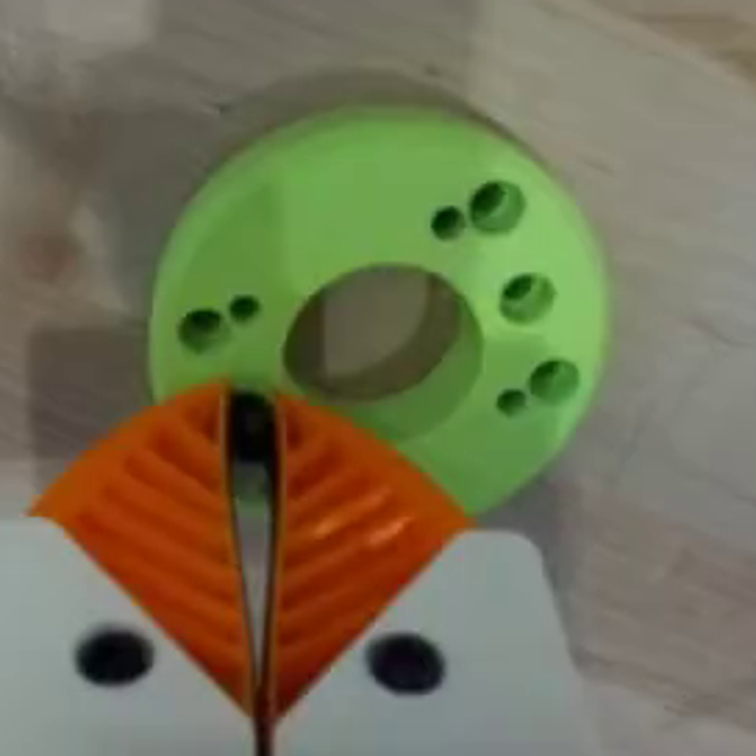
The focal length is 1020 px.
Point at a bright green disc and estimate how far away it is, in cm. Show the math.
Pixel: (382, 184)
Opposite edges: (186, 211), (601, 363)
Apparent size = √((601 − 186)² + (363 − 211)²) = 442 px
Actual size ≈ 8.7 cm
Depth = focal length × actual size / apparent size = 1020 × 8.7 / 442 = 20.1 cm
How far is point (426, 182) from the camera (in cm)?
18.4
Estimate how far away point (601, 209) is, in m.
0.210
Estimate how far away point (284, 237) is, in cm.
18.7
